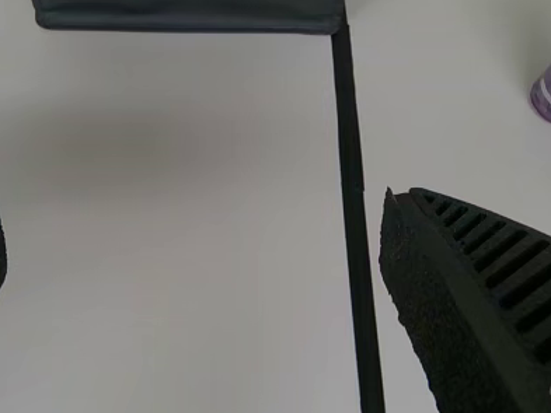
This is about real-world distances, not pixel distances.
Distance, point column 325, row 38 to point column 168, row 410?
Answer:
They're about 36.2 centimetres apart.
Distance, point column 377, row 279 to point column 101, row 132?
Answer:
They're about 26.7 centimetres apart.
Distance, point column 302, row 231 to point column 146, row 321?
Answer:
They're about 14.3 centimetres apart.
